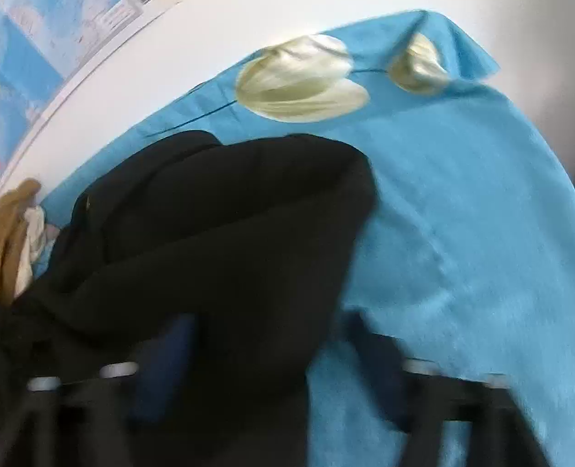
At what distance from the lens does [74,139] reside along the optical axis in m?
0.34

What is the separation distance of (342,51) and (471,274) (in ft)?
0.83

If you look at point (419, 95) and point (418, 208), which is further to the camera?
point (419, 95)

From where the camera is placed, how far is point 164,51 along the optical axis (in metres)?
0.26

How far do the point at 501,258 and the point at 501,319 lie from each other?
1.39 inches

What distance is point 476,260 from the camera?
13.8 cm

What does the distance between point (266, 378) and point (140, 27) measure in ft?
1.16

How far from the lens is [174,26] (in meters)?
0.23

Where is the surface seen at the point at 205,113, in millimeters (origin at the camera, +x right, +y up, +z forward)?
(-99, 147, 315)

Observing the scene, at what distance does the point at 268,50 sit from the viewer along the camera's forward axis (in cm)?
26.9

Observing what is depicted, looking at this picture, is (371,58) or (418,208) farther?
(371,58)

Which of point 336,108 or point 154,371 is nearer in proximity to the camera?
point 154,371

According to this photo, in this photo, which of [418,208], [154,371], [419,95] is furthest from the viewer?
[419,95]

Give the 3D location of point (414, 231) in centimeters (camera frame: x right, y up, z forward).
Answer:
(8.2, 0.2, 16.9)

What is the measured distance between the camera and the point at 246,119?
31.3cm

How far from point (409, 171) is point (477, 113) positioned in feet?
0.29

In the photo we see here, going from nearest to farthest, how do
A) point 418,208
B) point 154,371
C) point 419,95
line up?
point 154,371 < point 418,208 < point 419,95

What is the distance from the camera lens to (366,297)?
0.519 feet

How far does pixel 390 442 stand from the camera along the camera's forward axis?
10.7cm

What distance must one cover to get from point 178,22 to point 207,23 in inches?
1.30

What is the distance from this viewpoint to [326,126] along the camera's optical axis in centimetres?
28.1

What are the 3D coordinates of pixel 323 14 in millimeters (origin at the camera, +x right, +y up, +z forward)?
(42, 232, 234)

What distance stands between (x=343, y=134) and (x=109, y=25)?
296mm
